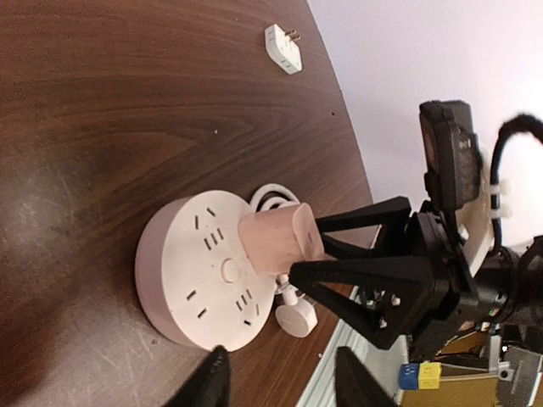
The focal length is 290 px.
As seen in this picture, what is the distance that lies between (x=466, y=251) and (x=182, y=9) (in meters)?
0.290

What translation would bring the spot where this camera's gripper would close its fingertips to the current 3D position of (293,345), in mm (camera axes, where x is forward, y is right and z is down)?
(174, 14, 81)

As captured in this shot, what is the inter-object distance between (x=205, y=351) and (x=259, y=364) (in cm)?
6.4

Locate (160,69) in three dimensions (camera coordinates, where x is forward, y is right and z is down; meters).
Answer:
(0.178, -0.086, -0.104)

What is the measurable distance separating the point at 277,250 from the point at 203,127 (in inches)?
4.45

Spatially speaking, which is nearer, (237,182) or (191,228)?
(191,228)

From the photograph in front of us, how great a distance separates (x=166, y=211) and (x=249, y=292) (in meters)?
0.075

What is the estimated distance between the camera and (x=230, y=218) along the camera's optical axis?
0.584 ft

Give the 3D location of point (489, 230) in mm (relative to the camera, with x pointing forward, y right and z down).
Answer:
(134, 122, 10)

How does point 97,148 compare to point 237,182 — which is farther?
point 237,182

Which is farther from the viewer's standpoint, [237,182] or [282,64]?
[282,64]

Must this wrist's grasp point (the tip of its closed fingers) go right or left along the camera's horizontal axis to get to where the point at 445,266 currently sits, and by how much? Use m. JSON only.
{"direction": "right", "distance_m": 0.091}

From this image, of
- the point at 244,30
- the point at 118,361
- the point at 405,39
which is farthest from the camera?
the point at 405,39

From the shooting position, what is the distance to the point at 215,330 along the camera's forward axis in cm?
15.0

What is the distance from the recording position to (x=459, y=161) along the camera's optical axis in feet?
0.367

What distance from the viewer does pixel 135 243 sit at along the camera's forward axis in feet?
0.486

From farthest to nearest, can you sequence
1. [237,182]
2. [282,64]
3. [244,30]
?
1. [282,64]
2. [244,30]
3. [237,182]

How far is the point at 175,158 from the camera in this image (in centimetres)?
18.3

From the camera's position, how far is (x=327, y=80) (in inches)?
19.99

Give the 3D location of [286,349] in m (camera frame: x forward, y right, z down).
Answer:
(0.254, 0.007, 0.133)

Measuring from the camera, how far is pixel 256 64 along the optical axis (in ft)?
0.965

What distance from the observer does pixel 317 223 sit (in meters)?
0.196

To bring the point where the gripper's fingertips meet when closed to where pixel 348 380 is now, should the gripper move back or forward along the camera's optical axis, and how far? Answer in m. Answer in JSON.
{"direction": "back", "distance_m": 0.023}

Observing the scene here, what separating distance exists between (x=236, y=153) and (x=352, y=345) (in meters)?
0.329

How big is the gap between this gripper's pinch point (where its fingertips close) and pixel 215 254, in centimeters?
8.4

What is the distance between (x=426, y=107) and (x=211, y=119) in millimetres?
161

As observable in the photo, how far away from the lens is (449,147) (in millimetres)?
111
